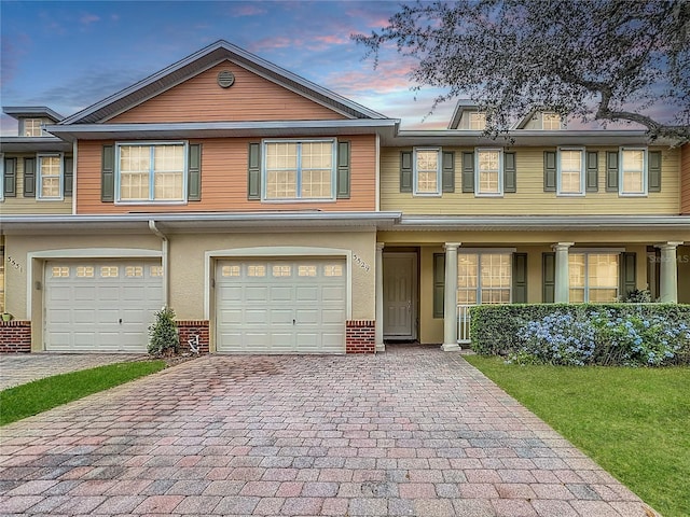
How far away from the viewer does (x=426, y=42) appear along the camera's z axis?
7875 mm

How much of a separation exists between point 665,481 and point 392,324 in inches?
385

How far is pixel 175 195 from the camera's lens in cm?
1095

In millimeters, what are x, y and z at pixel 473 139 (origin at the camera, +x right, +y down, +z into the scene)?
(3753, -3470, 11789)

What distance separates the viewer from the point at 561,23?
7016 millimetres

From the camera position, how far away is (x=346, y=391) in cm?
662

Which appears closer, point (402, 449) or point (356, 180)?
point (402, 449)

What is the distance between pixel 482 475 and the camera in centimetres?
363

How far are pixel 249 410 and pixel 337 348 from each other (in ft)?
16.0

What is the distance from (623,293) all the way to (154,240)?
13423 mm

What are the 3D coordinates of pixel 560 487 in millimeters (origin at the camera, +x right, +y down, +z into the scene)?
(1817, 1936, 3420)

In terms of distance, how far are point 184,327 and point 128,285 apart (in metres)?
1.93

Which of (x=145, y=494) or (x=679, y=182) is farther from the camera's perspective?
(x=679, y=182)

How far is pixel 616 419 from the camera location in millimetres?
5070

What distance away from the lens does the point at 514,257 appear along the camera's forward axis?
12188 mm

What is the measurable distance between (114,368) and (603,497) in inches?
332

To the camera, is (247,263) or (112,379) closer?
(112,379)

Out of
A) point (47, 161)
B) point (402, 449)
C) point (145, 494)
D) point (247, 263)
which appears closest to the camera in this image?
point (145, 494)

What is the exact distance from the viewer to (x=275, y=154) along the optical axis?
10.9 m

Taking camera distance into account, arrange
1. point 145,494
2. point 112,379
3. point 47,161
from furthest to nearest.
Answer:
point 47,161, point 112,379, point 145,494

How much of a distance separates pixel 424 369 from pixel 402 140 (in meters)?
6.71

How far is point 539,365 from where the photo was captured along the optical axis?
8.32 meters

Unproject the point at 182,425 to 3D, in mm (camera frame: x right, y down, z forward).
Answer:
(-2003, 2069, 4996)
